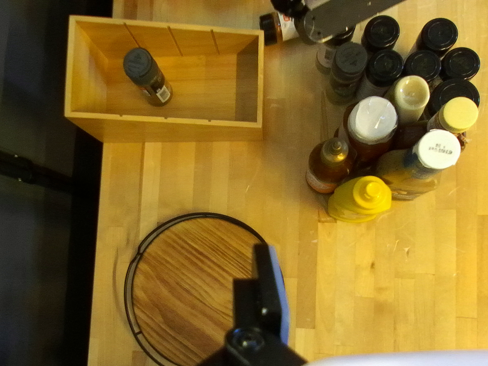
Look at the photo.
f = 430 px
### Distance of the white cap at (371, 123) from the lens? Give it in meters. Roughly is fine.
0.51 m

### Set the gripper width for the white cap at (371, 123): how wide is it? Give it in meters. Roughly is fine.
0.06 m

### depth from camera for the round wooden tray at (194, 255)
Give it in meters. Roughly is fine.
0.65 m

